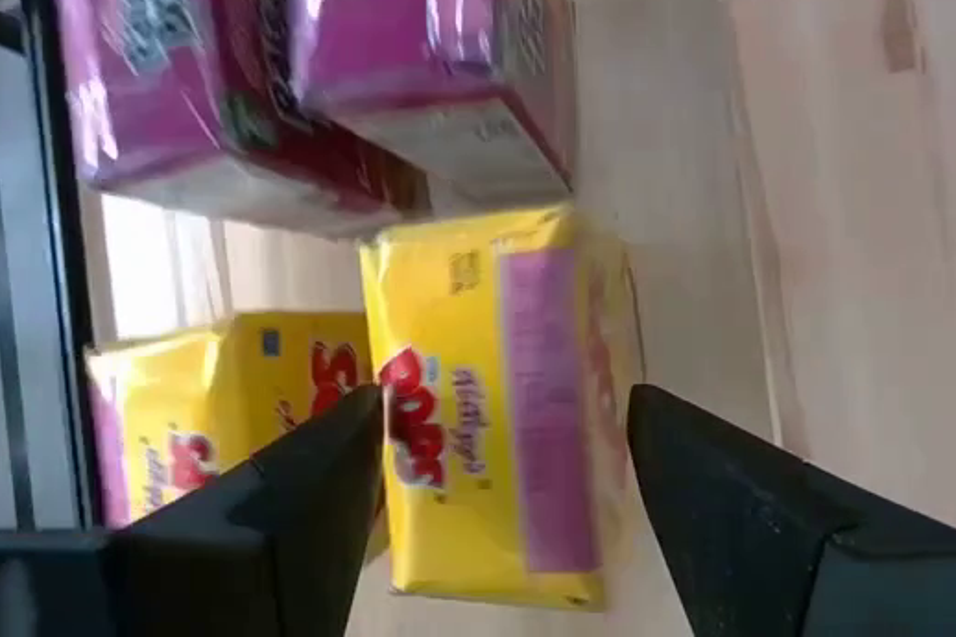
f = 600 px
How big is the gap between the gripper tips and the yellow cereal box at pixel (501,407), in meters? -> 0.009 m
